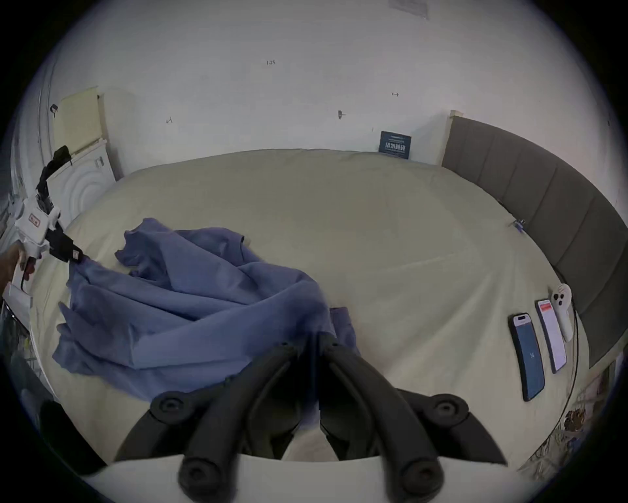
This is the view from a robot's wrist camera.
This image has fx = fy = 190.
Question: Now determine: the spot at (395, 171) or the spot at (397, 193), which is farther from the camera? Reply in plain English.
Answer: The spot at (395, 171) lies farther out.

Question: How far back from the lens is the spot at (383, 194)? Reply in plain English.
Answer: That's 0.42 meters.

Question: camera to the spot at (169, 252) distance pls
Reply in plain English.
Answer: I'd say 0.19 meters.

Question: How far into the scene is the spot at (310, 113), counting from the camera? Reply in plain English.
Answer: About 0.74 meters from the camera.

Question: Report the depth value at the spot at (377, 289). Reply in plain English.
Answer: Roughly 0.23 meters.

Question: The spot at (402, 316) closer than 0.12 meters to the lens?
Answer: no

